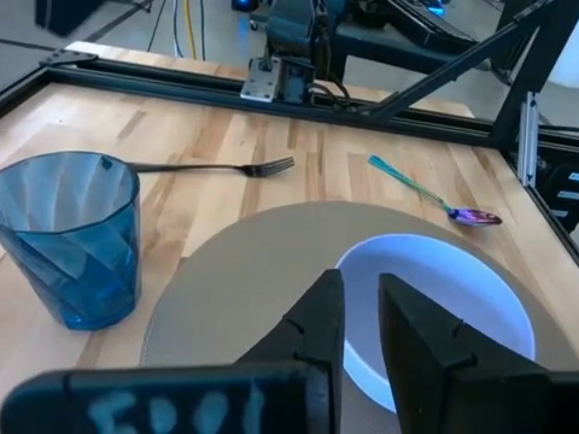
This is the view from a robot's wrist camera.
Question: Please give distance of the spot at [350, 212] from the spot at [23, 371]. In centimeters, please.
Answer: 34.2 cm

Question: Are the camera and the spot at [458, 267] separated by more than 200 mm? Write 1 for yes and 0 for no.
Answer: 1

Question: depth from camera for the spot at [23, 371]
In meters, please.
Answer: 0.296 m

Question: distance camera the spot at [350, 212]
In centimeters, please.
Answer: 47.9 cm

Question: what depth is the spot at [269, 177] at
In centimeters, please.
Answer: 51.8 cm

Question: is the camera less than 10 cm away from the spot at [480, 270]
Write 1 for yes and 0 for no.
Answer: 0

